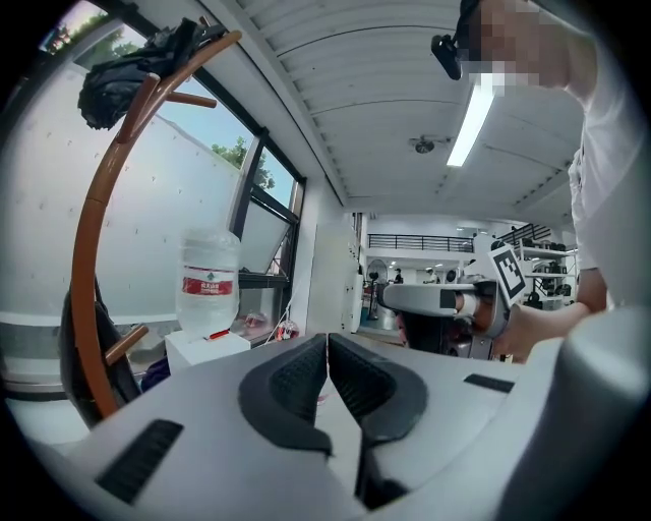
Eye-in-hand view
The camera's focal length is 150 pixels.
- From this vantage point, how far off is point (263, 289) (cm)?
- About 178.5 centimetres.
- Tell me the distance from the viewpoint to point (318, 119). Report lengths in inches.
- Depth: 53.7 inches.
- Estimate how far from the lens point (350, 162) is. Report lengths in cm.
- Point (350, 162) sits about 206.8 centimetres away.
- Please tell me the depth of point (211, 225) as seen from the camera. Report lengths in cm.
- Roughly 96.7 centimetres.
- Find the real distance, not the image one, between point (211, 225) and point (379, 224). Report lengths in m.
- It's about 5.974 metres.
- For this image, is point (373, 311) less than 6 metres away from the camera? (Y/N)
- Y
